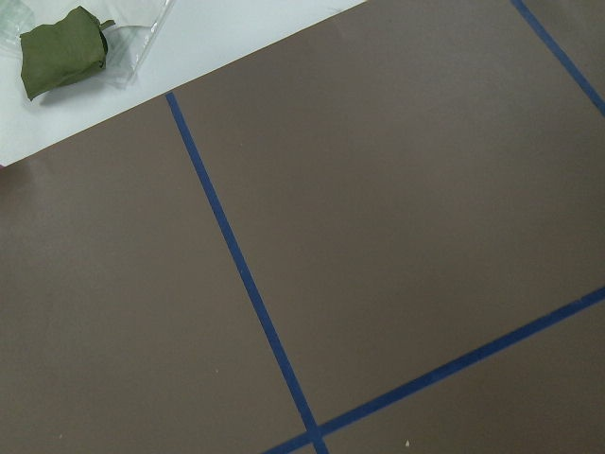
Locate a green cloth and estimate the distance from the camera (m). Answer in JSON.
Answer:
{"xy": [61, 52], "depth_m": 0.597}

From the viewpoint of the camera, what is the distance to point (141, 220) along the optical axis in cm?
46.0

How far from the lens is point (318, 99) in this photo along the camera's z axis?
480 millimetres

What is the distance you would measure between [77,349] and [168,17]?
1.462 feet

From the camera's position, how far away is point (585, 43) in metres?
0.467

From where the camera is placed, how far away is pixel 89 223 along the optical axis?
0.465m

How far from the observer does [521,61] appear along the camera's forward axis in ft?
1.537

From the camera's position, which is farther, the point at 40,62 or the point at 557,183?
the point at 40,62

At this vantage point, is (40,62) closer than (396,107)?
No

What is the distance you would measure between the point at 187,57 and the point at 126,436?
45.4 cm

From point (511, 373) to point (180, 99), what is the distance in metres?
0.436

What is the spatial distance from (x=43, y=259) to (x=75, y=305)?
65 mm

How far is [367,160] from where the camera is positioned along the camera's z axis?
0.453 m

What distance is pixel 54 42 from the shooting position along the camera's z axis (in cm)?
60.2

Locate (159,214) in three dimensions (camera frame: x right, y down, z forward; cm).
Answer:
(-15.0, -1.6, 46.0)

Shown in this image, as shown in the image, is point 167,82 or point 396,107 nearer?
point 396,107

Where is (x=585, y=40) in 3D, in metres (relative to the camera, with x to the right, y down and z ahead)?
(0.303, -0.203, 0.468)

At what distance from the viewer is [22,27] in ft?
2.074
